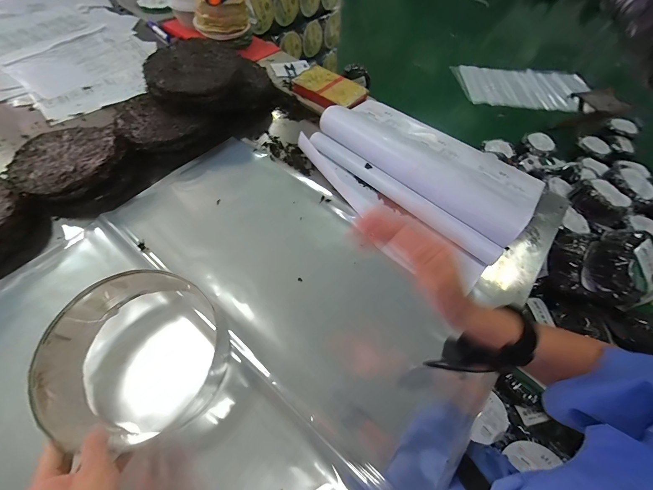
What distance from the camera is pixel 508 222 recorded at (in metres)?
0.533

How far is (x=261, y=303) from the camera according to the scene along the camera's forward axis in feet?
1.584

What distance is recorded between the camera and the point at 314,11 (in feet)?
4.629

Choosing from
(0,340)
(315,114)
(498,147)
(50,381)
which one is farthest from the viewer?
(498,147)

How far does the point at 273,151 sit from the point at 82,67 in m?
0.648

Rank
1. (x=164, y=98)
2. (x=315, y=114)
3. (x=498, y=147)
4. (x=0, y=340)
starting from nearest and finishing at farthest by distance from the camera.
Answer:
(x=0, y=340) < (x=164, y=98) < (x=315, y=114) < (x=498, y=147)

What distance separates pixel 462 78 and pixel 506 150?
3.227 ft

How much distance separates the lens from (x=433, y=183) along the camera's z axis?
574mm

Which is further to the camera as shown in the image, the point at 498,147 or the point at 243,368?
the point at 498,147

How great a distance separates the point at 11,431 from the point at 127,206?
38.6 centimetres

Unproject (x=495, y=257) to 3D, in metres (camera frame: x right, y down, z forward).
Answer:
(0.330, 0.025, 0.549)

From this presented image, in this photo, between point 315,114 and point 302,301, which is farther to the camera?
point 315,114

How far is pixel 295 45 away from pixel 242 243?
1.325 metres

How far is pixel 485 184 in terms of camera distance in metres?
0.592

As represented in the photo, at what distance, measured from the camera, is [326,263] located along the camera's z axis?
1.783 ft

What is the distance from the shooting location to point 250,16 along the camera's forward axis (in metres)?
1.125

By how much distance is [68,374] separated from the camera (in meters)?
0.365

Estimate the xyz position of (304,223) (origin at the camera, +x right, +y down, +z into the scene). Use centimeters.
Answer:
(-4.6, -4.4, 58.8)

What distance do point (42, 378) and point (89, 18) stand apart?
1.257 metres

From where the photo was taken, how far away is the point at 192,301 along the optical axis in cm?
46.7

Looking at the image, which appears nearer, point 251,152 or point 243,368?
point 243,368

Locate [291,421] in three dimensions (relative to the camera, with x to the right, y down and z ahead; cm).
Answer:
(-5.0, 24.8, 39.4)

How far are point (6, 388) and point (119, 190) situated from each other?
0.368 metres
